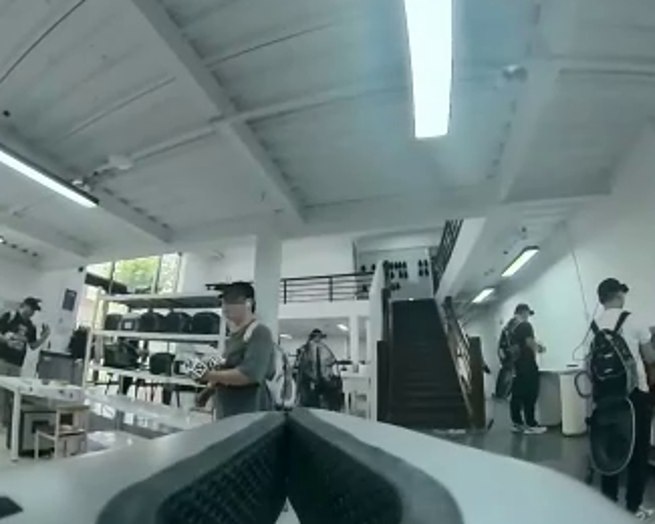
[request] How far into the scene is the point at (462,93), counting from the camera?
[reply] The point at (462,93) sits about 6 feet away.
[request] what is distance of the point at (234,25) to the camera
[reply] 4 feet from the camera.
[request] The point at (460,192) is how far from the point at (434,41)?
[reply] My estimate is 7 feet.
